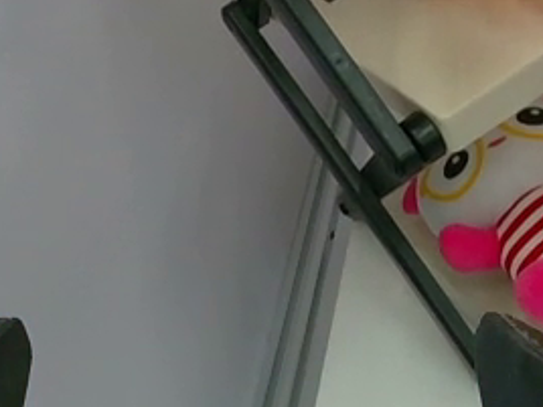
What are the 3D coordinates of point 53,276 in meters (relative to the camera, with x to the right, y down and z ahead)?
(-0.132, 0.044, 0.474)

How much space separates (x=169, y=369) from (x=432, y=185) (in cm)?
22.7

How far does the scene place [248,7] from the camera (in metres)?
0.529

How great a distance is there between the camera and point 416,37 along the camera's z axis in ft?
1.414

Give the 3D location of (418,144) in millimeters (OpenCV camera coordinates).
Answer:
(70, -28, 383)

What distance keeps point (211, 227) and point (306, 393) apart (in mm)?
151

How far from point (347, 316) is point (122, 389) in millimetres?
192

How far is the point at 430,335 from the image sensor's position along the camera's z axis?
0.576m

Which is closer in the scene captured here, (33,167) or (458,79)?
(458,79)

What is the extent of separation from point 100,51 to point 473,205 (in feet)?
0.885

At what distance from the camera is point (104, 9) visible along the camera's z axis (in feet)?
1.799

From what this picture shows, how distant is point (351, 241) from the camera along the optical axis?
2.218 ft

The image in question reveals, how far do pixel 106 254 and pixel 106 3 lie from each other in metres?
0.176

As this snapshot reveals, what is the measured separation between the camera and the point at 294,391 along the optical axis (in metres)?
0.620

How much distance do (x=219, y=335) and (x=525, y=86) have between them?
335 millimetres

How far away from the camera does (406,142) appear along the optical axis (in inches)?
14.96

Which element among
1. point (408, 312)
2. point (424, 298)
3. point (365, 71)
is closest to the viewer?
point (365, 71)

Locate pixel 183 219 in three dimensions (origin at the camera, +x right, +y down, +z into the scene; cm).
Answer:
(-6.8, 1.3, 60.3)

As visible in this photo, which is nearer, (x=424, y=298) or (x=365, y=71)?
(x=365, y=71)

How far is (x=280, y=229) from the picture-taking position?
73.4 cm

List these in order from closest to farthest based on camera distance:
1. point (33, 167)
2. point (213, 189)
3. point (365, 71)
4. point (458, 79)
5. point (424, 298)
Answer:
point (458, 79), point (365, 71), point (33, 167), point (424, 298), point (213, 189)

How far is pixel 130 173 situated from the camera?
55.3cm

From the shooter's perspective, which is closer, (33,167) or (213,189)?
(33,167)
